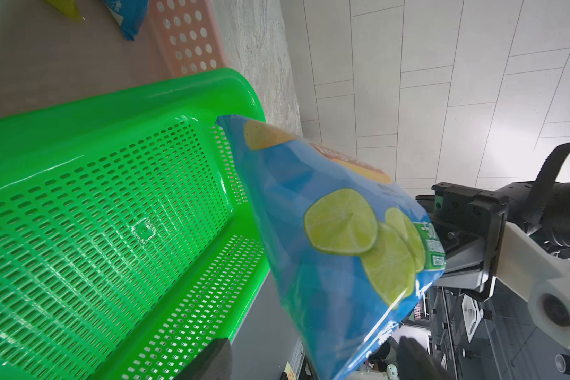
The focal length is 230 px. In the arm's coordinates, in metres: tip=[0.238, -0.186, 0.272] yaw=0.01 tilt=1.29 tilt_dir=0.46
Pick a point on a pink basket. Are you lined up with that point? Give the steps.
Pink basket: pixel (180, 16)
Spot straight below the gripper: (307, 340)
Offset right in the picture ≈ 0.124 m (measured parallel to the ground, though from here the point appears left of the landing spot)
Offset up in the picture ≈ 0.252 m
Picture right, in the arm's axes = (cos(yaw), sin(yaw)) = (cos(0.01), sin(0.01)) = (1.000, 0.010)
Picture up, in the arm's axes = (-sin(yaw), cos(yaw)) = (-0.010, 1.000)
Move = offset right × picture right + offset up × picture up = 0.124 × (1.000, 0.010) + 0.252 × (-0.010, 1.000) = (0.121, 0.253) m
New position = tip + move = (0.238, -0.186) + (0.121, 0.253) = (0.359, 0.067) m
Length of the move = √(0.121² + 0.253²) = 0.280 m
Lined up (within 0.02 m)? 0.280 ≥ 0.02, so no
